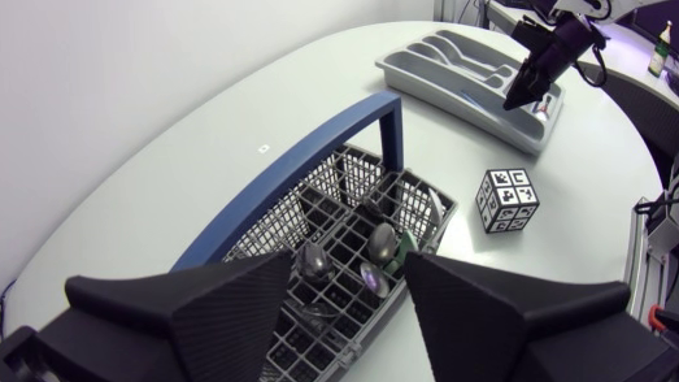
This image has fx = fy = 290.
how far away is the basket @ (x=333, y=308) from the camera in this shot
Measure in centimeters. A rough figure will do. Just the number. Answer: 21
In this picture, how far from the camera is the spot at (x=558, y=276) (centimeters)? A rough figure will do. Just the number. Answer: 30
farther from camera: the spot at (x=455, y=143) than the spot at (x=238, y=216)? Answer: Yes.
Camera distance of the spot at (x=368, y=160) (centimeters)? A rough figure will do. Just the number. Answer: 30
